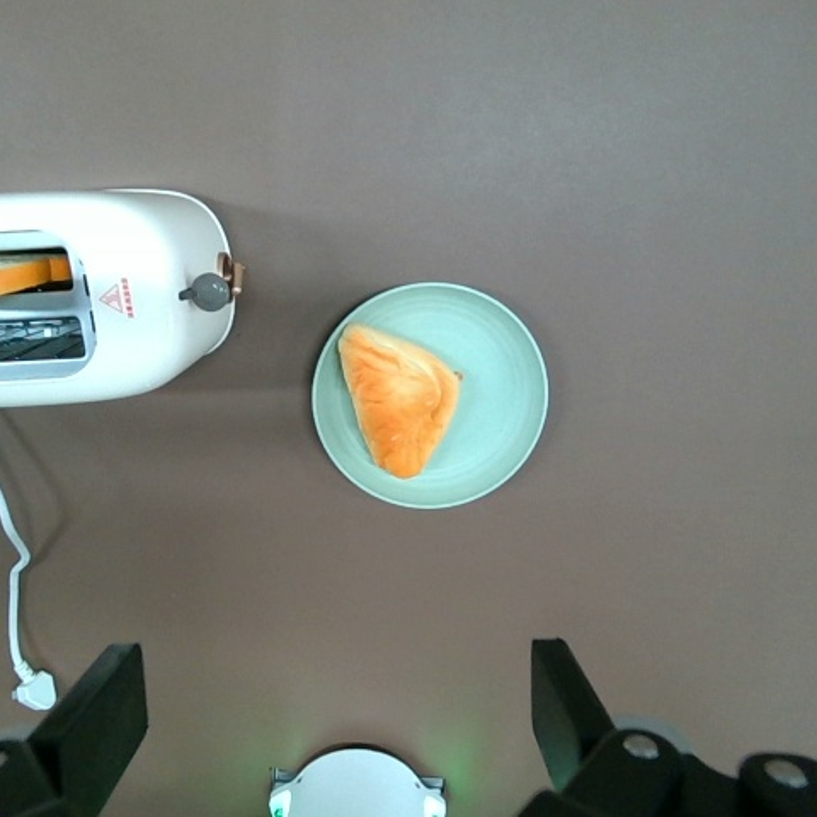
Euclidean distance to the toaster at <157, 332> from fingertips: 30 centimeters
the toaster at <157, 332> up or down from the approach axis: up
